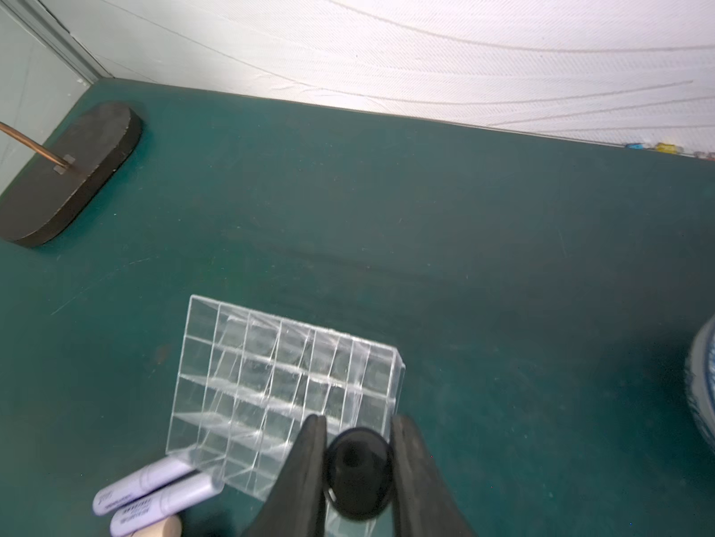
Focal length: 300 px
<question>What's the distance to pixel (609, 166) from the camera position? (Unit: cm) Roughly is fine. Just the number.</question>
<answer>26</answer>
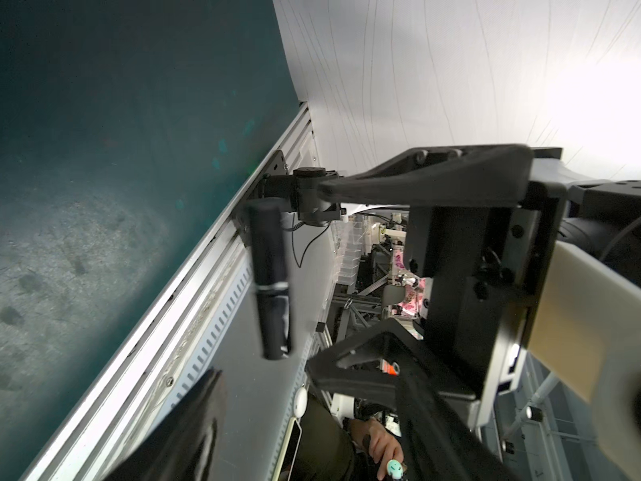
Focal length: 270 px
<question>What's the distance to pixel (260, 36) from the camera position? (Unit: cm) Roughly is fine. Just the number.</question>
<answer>45</answer>
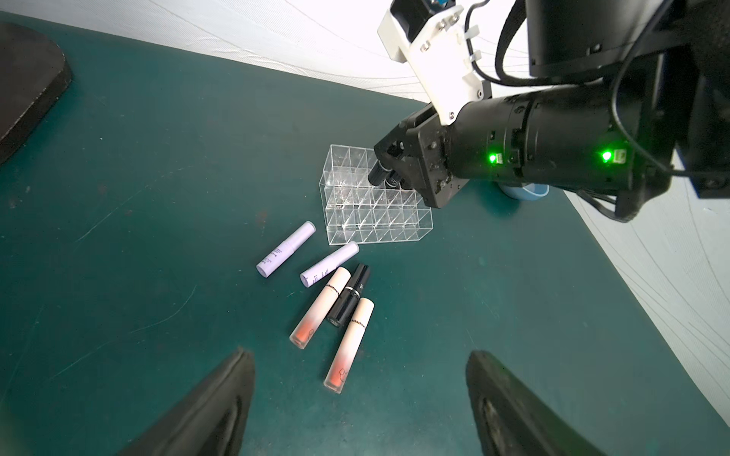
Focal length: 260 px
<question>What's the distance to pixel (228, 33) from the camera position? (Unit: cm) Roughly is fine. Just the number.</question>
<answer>40</answer>
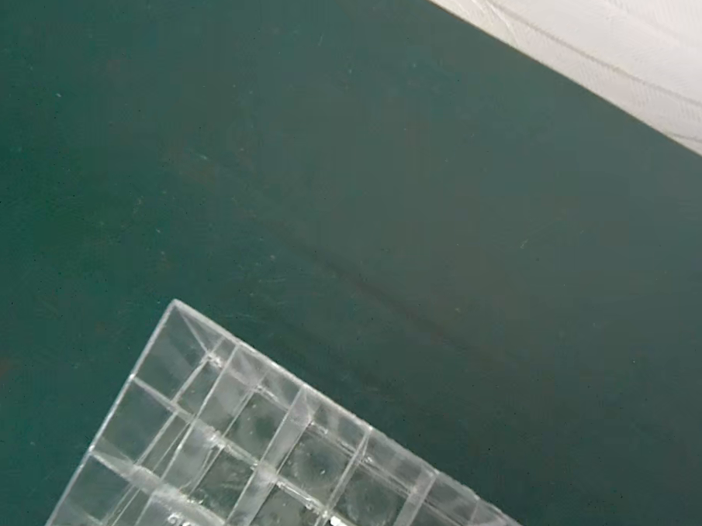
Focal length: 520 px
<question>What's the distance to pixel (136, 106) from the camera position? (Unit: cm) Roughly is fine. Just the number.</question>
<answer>30</answer>
